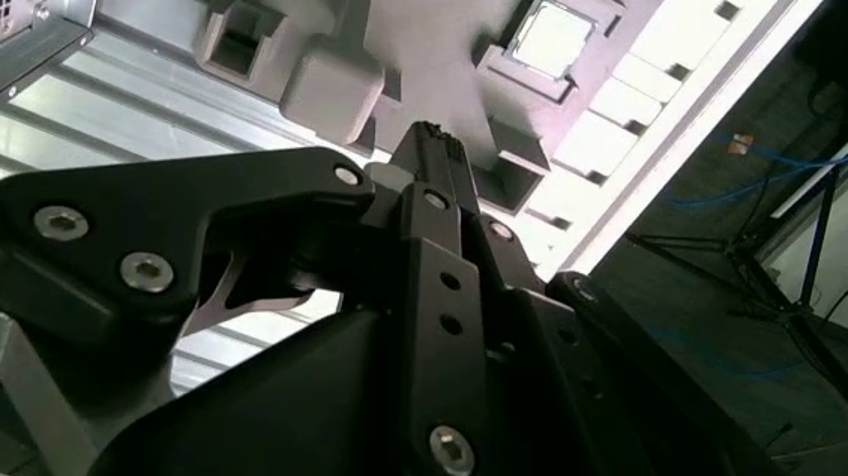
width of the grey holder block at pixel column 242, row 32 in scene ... 3 cm
